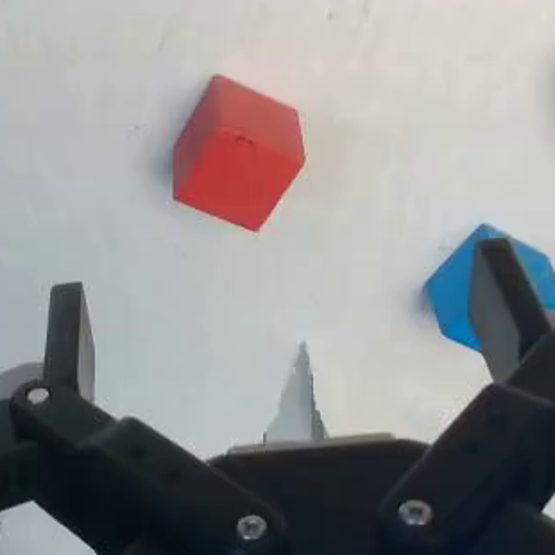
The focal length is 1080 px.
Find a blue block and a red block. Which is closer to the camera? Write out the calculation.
Blue block: pixel (448, 289), depth: about 63.2 cm
Red block: pixel (240, 154), depth: about 53.6 cm
Comparison: 53.6 < 63.2
Closer to the camera: red block
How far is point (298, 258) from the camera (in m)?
0.645
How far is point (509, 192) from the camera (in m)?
0.609
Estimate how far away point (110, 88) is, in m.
0.568
